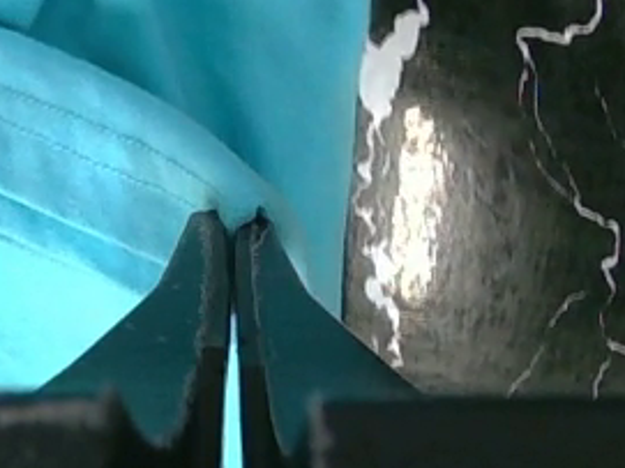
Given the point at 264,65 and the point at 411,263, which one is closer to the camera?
the point at 264,65

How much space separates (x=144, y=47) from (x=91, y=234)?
48mm

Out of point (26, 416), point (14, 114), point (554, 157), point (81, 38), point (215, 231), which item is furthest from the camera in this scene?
point (554, 157)

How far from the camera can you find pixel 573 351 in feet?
0.790

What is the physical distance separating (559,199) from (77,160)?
11.6 cm

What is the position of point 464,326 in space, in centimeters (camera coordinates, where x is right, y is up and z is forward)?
(3.9, -2.3, 24.2)

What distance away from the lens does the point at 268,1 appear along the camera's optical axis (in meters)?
0.192

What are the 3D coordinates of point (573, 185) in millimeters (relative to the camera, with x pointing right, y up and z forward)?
(61, 12, 218)

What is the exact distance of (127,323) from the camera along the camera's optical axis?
0.097 metres

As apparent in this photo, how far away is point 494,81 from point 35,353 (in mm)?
133

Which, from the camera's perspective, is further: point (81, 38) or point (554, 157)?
point (554, 157)

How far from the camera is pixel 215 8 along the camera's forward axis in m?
0.192

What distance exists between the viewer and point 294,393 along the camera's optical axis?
0.260ft

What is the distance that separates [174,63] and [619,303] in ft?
0.408

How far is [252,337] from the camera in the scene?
0.094 metres

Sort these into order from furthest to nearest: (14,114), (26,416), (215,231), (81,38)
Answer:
(81,38)
(14,114)
(215,231)
(26,416)

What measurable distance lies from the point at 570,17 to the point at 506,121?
1.10 inches

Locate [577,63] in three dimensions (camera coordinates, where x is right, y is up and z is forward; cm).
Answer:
(5.9, 3.8, 20.3)

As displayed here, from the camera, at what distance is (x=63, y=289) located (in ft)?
0.708

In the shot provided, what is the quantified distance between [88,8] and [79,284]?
0.213ft

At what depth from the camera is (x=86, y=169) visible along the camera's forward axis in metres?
0.167

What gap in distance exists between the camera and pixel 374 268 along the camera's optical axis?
0.776 ft

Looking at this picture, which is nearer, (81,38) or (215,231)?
(215,231)
